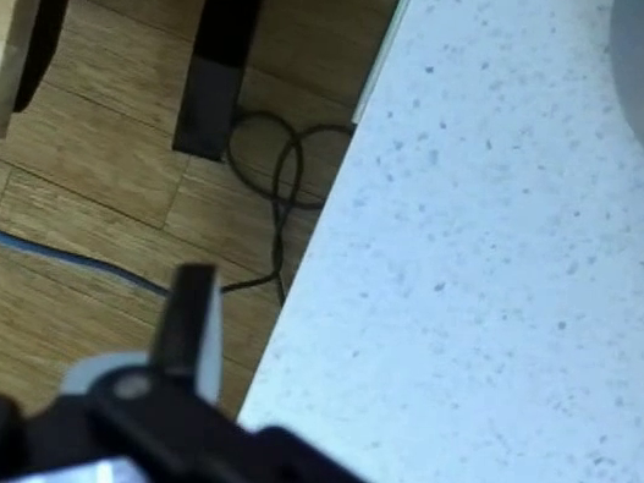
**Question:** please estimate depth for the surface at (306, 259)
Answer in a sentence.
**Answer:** The camera sees the surface at (306, 259) at a depth of 38 cm.

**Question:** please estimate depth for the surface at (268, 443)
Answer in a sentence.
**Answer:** The camera sees the surface at (268, 443) at a depth of 10 cm.

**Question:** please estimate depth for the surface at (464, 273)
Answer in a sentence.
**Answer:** The camera sees the surface at (464, 273) at a depth of 37 cm.

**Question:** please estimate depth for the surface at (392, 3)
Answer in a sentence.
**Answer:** The camera sees the surface at (392, 3) at a depth of 126 cm.

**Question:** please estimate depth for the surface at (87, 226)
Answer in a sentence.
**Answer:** The camera sees the surface at (87, 226) at a depth of 134 cm.

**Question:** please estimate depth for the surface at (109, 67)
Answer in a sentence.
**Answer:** The camera sees the surface at (109, 67) at a depth of 131 cm.

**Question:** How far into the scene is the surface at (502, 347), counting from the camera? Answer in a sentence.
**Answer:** From the lens, the surface at (502, 347) is about 37 cm away.

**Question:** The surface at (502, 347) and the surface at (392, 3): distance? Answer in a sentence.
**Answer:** The direct distance between the surface at (502, 347) and the surface at (392, 3) works out to 97 cm.

